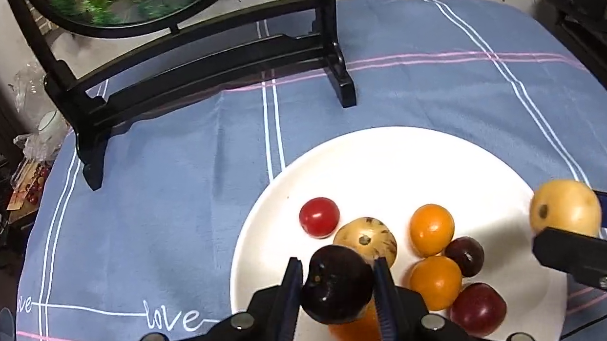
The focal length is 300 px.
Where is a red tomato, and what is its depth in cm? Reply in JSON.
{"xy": [318, 216], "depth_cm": 22.1}
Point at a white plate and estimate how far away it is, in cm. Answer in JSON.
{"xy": [380, 172], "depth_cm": 25.8}
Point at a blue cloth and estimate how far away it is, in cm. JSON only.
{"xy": [128, 258], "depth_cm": 23.4}
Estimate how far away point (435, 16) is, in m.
0.408
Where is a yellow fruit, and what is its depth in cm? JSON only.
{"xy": [562, 203], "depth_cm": 9.9}
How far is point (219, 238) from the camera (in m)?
0.244
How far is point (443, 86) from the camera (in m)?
0.327
